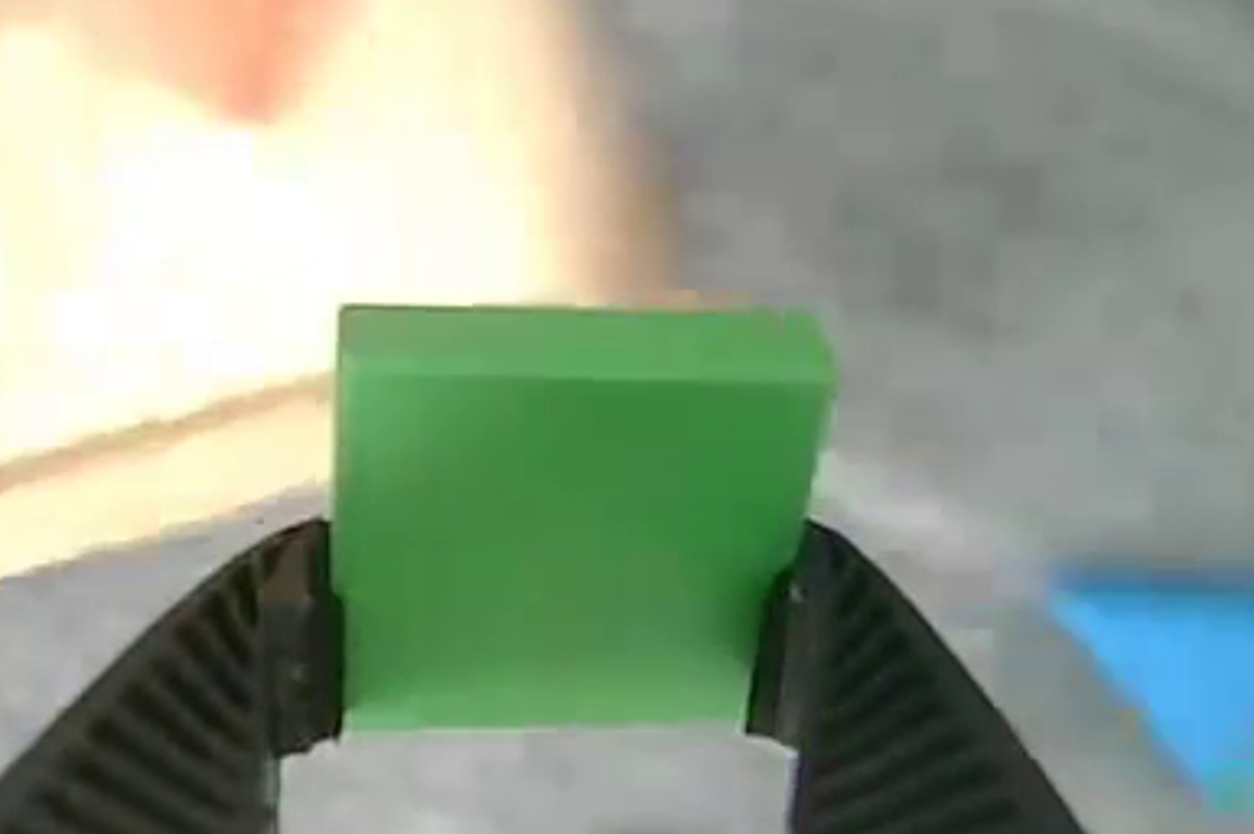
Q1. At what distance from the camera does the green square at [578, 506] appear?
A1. 4.5 in

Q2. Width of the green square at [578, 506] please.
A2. 1.5 in

